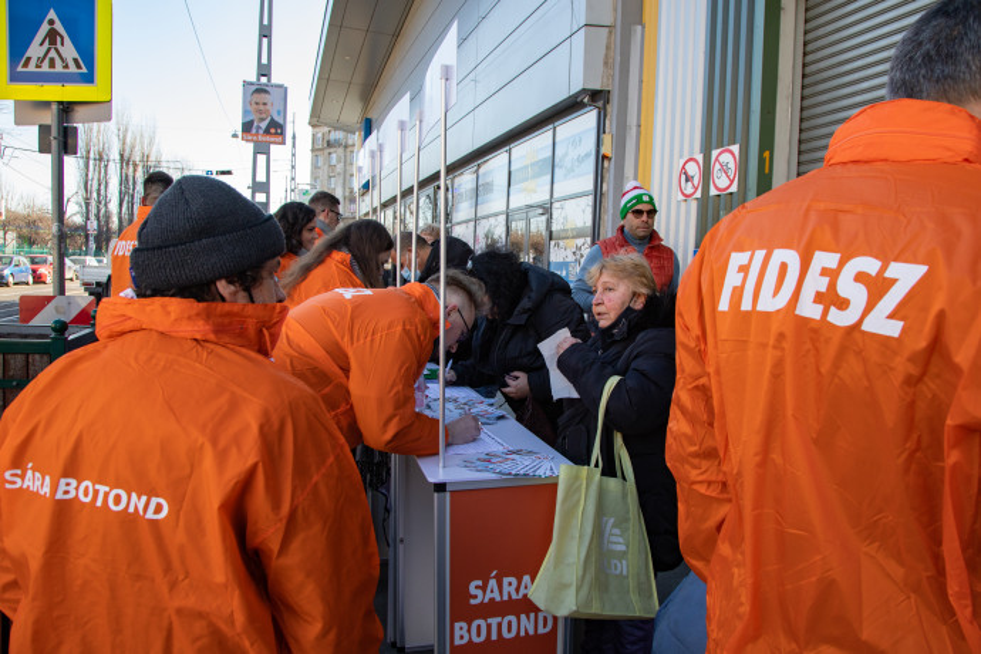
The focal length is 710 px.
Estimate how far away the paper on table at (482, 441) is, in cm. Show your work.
Edge pixels: (446, 453), (507, 445)
True span ≈ 24.4 cm
Span in the image = sqrt((507 - 446)^2 + (453 - 445)^2) = 62 px
Depth = focal length * true span / span in the image = 710 * 24.4 / 62 = 279.4 cm
